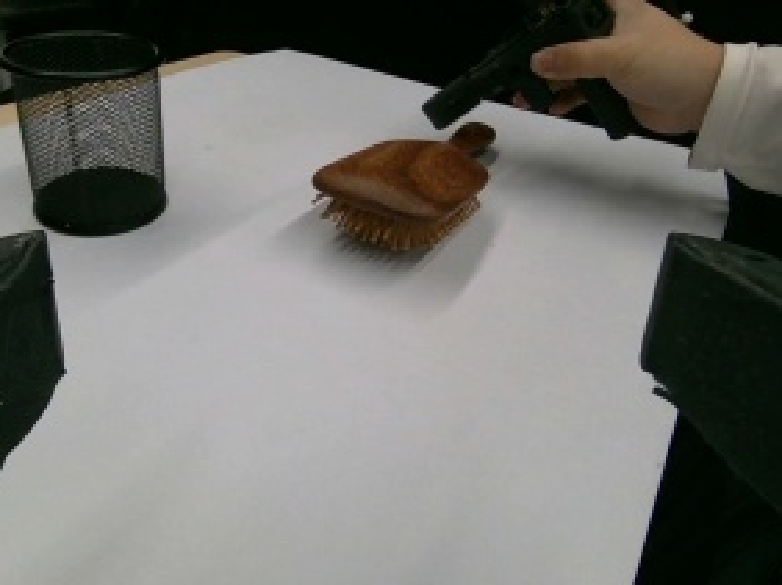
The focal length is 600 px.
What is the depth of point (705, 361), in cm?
8.1
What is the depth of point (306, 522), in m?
0.21
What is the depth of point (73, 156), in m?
0.33
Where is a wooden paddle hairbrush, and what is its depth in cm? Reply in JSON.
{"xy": [400, 189], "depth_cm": 33.1}
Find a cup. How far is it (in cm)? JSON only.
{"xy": [87, 90], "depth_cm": 31.5}
